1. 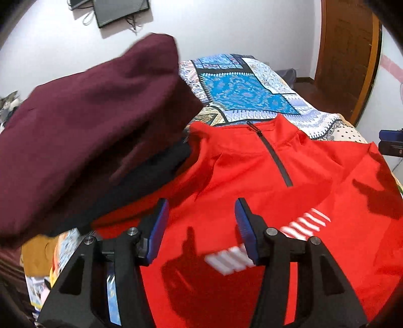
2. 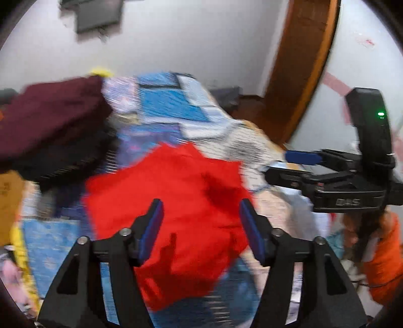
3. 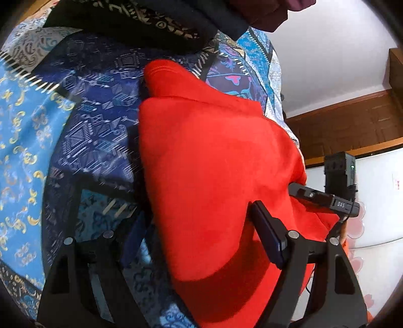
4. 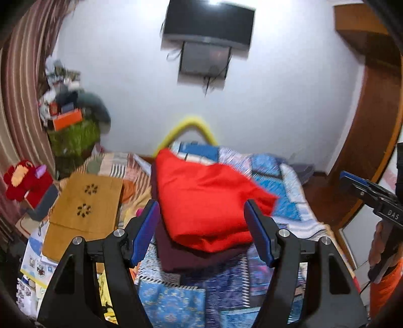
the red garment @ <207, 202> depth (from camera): 29.5 cm
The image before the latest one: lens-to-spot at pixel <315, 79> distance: 125.1 cm
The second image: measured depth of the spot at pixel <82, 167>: 29.2 cm
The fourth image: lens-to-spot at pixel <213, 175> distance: 39.0 cm
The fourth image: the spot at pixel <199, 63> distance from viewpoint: 107.3 cm
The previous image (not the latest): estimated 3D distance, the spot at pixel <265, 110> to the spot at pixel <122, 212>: 36.7 cm
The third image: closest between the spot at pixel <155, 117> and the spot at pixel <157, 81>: the spot at pixel <155, 117>
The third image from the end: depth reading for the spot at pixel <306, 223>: 24.7 cm
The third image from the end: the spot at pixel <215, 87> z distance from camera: 172.0 cm
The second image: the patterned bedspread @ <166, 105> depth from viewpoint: 60.4 cm
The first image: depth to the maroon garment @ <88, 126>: 8.0 cm
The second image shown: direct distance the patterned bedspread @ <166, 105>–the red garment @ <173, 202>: 49.2 cm
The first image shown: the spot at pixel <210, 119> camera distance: 30.3 cm
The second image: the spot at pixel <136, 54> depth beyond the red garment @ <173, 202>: 81.5 cm
